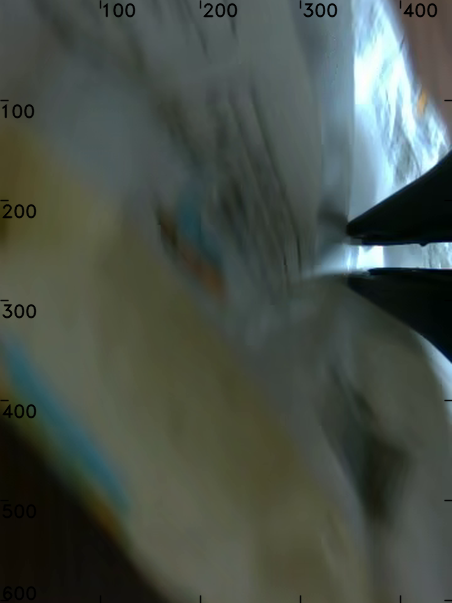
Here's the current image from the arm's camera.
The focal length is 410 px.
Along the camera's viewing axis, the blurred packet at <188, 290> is 10.0 centimeters out.
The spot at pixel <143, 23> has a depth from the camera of 9.4 centimeters.
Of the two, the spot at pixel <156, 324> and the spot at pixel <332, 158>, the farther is the spot at pixel <332, 158>.
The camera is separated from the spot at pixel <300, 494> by 11.1 centimeters.
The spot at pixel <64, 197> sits 8.6 centimeters from the camera.
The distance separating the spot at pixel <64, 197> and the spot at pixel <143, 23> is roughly 5.0 centimeters.
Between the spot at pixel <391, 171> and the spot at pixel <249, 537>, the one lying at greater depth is the spot at pixel <391, 171>.
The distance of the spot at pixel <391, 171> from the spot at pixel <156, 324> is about 9.1 centimeters.
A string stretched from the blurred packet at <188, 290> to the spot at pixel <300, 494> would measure 6.1 centimeters.
